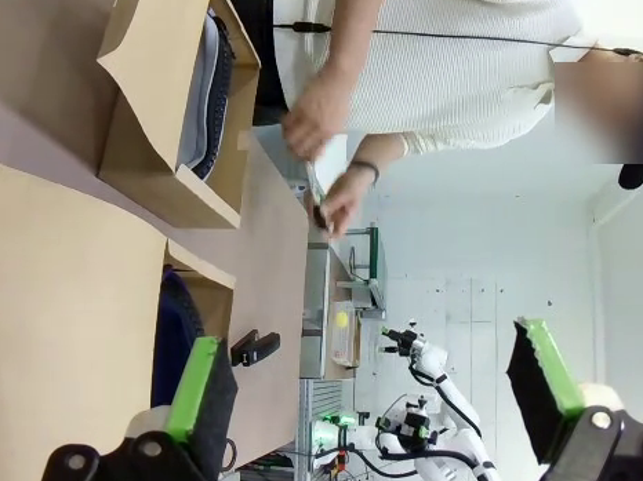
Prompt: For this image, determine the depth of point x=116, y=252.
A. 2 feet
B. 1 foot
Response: B

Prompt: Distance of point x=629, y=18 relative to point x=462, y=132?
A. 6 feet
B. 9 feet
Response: B

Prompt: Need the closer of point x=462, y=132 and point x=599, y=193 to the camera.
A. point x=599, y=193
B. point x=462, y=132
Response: B

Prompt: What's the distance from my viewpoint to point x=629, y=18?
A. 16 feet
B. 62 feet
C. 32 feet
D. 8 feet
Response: D

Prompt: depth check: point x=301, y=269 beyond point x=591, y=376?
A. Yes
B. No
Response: B

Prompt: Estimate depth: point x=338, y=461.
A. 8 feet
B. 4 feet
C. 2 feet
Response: A

